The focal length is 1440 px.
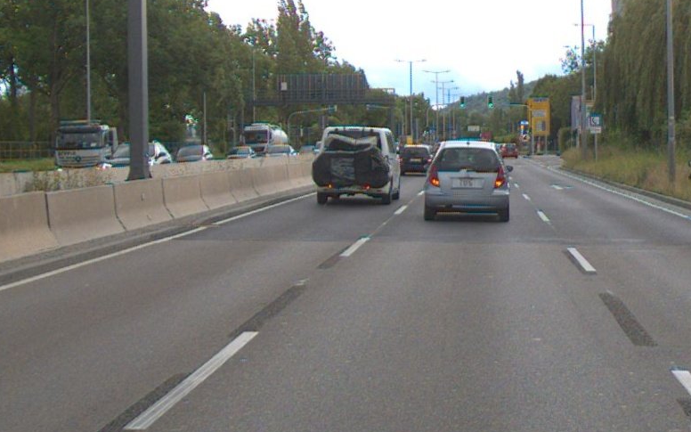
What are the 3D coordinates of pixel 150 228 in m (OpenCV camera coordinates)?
(-3.23, 0.19, 24.73)

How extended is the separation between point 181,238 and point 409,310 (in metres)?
10.6

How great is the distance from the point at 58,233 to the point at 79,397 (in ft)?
37.4

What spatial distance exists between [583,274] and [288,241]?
6814 millimetres

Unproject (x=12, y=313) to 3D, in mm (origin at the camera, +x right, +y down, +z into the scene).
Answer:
(-2929, 823, 13305)

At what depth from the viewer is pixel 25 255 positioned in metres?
18.5

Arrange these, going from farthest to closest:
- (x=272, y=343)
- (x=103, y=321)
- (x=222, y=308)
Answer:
(x=222, y=308) > (x=103, y=321) > (x=272, y=343)

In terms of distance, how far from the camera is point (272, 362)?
34.2 feet

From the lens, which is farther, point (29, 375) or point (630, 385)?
point (29, 375)

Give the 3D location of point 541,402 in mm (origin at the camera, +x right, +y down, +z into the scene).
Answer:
(1178, 1067, 8618)

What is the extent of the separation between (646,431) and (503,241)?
1536 centimetres

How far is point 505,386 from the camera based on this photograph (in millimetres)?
9176

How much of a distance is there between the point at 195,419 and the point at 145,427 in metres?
0.34

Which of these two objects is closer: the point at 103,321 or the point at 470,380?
the point at 470,380

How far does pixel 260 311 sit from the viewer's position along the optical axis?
44.5 feet

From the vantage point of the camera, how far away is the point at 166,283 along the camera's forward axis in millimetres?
16189

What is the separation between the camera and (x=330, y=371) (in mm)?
9829

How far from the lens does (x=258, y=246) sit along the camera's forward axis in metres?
22.0

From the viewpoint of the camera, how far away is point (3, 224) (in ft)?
59.8

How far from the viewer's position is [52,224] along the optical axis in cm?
2022

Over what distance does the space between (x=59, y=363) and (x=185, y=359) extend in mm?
862

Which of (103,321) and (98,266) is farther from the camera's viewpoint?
(98,266)

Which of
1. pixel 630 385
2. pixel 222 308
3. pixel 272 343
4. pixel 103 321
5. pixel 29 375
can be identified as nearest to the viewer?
pixel 630 385
